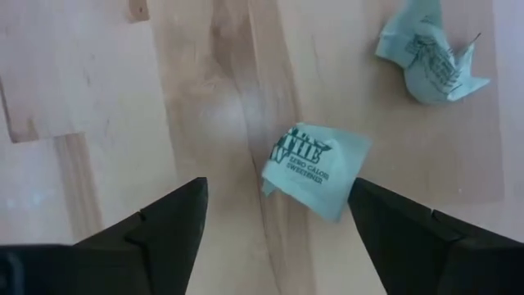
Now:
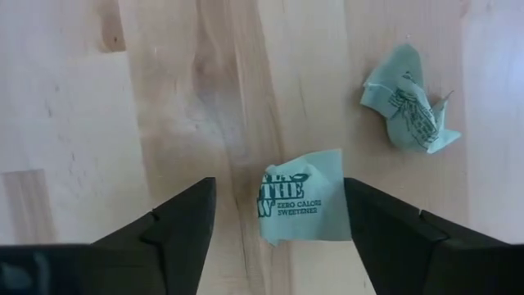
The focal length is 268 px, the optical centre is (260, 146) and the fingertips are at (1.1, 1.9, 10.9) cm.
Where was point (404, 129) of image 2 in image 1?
[422, 76]
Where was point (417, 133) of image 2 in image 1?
[436, 78]
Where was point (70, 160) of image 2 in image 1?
[105, 122]
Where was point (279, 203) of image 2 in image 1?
[292, 157]
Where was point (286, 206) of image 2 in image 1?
[298, 163]
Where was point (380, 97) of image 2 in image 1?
[396, 47]
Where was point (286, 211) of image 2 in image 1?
[294, 167]
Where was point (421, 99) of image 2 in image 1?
[439, 41]
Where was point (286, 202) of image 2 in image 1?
[299, 159]
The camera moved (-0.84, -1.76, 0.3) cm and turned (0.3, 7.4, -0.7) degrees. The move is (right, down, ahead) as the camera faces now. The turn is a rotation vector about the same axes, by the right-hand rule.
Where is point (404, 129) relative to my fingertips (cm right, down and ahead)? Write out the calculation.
In image 1: (422, 76)
Lens distortion: small
With the camera's turn undone = (422, 76) rotated by (-0.3, -7.4, 0.7) degrees = (379, 84)
Disparity in y = 84 − 129 = -45 px
Pixels from centre = 84 − 146 = -62 px
Depth = (focal length × move down − pixels from centre × move ahead) ÷ disparity = (268 × (-1.76) − (-62) × 0.3) ÷ (-45) = (-471.68 − (-18.6)) ÷ (-45) = -453.08 ÷ (-45) = 10.1 cm
Right of the camera = (x − centre x) × depth ÷ focal length = (404 − 260) × 10.1 ÷ 268 = 5.4 cm
Down from the camera = (y − centre y) × depth ÷ focal length = (129 − 146) × 10.1 ÷ 268 = -0.6 cm
Offset = (right, down, depth) − fingertips = (5.4, -0.6, 10.1) − (1.1, 1.9, 10.9) = (4.3, -2.5, -0.8) cm
Between the fingers? no
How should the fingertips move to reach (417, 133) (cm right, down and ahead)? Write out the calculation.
In image 1: (436, 78)
Lens distortion: small
With the camera's turn undone = (436, 78) rotated by (-0.3, -7.4, 0.7) degrees = (391, 86)
Disparity in y = 86 − 133 = -47 px
Pixels from centre = 86 − 146 = -60 px
Depth = (focal length × move down − pixels from centre × move ahead) ÷ disparity = (268 × (-1.76) − (-60) × 0.3) ÷ (-47) = (-471.68 − (-18)) ÷ (-47) = -453.68 ÷ (-47) = 9.7 cm
Right of the camera = (x − centre x) × depth ÷ focal length = (417 − 260) × 9.7 ÷ 268 = 5.7 cm
Down from the camera = (y − centre y) × depth ÷ focal length = (133 − 146) × 9.7 ÷ 268 = -0.5 cm
Offset = (right, down, depth) − fingertips = (5.7, -0.5, 9.7) − (1.1, 1.9, 10.9) = (4.6, -2.4, -1.2) cm
Between the fingers? no
